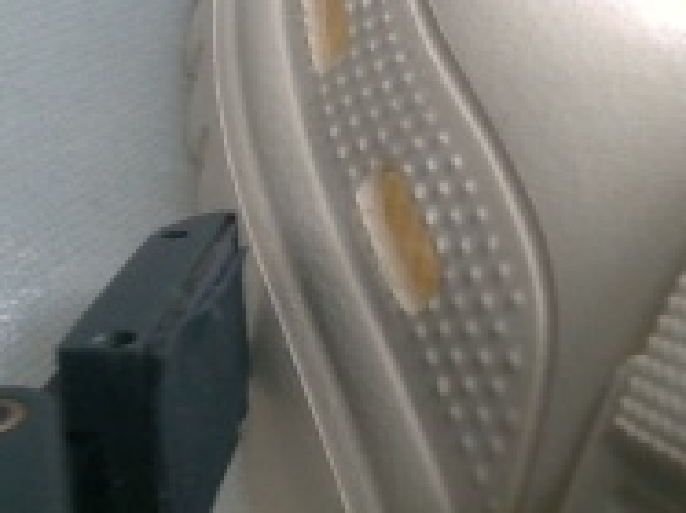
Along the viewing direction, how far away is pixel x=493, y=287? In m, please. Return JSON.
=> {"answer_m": 0.08}
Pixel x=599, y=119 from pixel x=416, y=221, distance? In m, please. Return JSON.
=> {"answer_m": 0.02}
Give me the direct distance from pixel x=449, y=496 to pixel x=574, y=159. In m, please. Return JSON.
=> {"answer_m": 0.04}
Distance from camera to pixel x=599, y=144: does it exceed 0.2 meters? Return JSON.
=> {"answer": false}
